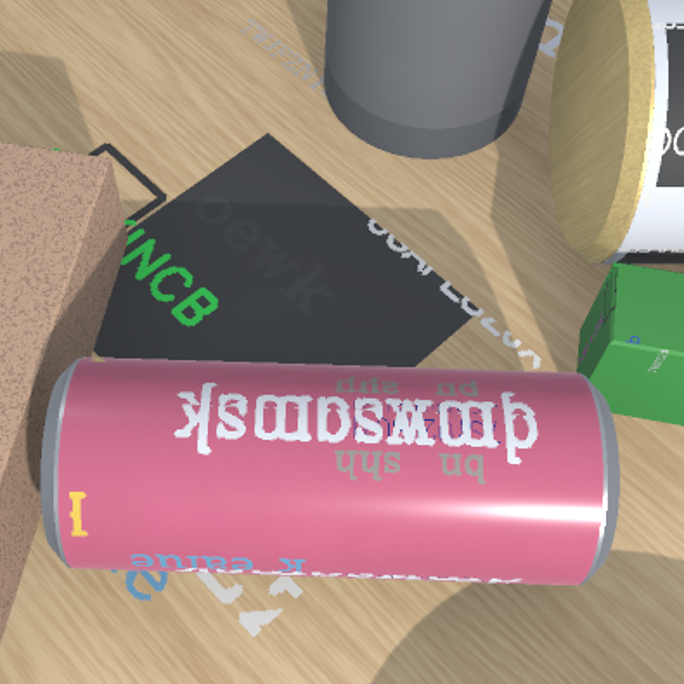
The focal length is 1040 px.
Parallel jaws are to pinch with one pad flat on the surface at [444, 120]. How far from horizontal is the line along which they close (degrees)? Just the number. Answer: 0
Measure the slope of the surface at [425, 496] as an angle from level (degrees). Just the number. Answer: 35
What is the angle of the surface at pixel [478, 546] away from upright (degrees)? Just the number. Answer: 28
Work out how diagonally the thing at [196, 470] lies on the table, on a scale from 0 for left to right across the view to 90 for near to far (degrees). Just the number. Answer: 0
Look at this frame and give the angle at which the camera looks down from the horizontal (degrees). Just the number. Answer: 60
